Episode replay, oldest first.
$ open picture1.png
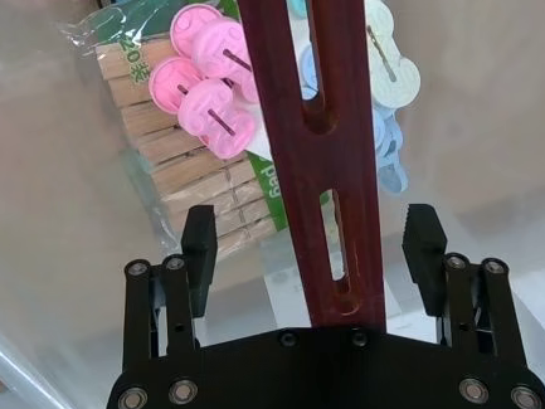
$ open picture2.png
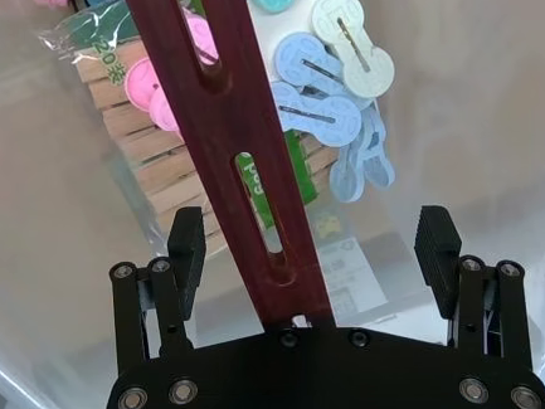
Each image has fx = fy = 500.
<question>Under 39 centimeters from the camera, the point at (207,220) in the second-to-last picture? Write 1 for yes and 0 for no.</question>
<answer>1</answer>
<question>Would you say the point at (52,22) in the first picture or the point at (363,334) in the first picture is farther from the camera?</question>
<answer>The point at (52,22) in the first picture</answer>
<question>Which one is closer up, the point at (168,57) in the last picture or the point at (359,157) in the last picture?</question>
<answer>The point at (168,57) in the last picture</answer>
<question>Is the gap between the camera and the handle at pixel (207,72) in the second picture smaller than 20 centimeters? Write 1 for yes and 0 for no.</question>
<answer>1</answer>
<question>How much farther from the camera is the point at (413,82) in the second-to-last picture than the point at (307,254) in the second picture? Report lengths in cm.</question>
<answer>11.8 centimeters</answer>
